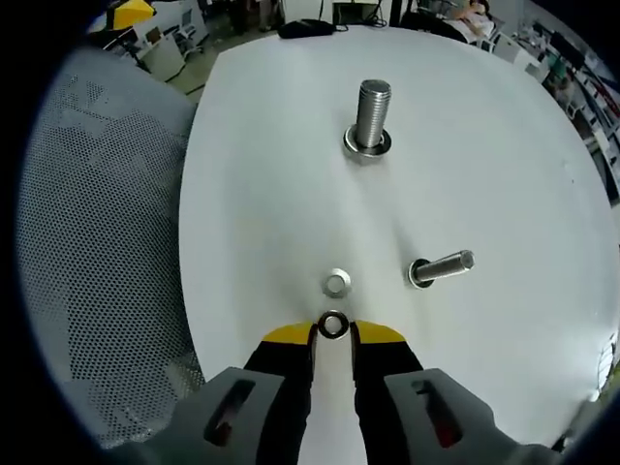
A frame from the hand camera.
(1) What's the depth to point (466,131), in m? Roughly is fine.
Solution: Around 0.17 m.
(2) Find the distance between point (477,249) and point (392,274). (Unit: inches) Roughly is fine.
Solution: 3 in or so.
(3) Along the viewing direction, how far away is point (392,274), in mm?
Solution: The camera is 130 mm from point (392,274).
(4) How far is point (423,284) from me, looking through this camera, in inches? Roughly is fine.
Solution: Approximately 5 in.
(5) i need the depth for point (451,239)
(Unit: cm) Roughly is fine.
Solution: That's 14 cm.
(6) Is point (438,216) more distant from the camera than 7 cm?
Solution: Yep
